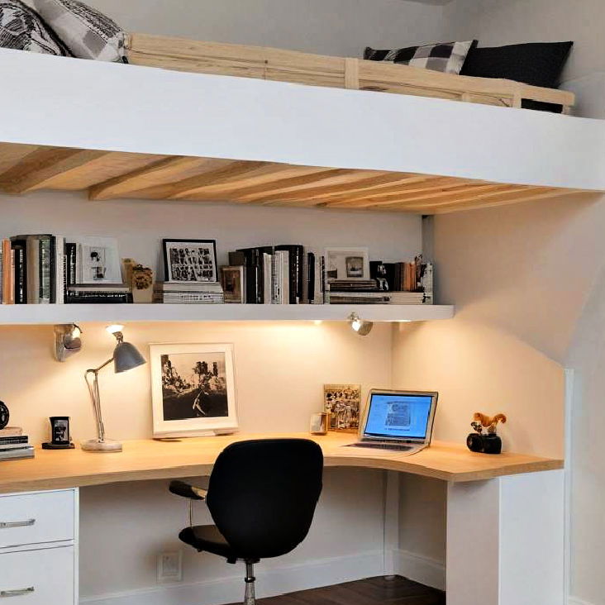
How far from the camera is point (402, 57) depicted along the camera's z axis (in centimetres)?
428

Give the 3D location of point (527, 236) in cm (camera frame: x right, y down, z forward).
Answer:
(96, -28, 431)

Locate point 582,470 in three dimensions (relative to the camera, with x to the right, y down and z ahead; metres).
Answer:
(1.13, 0.68, 4.04)

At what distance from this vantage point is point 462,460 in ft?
13.2

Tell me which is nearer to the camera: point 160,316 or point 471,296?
point 160,316

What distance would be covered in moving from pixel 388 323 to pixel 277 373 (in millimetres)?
716

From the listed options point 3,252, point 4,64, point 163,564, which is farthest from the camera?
point 163,564

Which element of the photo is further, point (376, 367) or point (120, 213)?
point (376, 367)

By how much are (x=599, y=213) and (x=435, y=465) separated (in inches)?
46.8

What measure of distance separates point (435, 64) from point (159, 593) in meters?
2.50

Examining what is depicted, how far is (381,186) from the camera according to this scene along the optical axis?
147 inches

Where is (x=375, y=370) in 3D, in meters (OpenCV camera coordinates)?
(0.36, 0.34, 4.90)

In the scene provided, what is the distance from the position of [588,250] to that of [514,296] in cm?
43

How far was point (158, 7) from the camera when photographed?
4151 mm

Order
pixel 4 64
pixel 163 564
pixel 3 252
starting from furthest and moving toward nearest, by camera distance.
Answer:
pixel 163 564
pixel 3 252
pixel 4 64

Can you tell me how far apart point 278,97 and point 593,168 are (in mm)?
1437

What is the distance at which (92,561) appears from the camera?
4049 millimetres

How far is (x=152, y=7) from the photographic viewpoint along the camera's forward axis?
4142mm

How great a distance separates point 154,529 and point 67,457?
0.72m

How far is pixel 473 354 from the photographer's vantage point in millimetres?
4557

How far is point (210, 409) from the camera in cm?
432

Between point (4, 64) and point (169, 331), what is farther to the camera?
point (169, 331)

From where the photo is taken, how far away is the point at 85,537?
4.04 meters
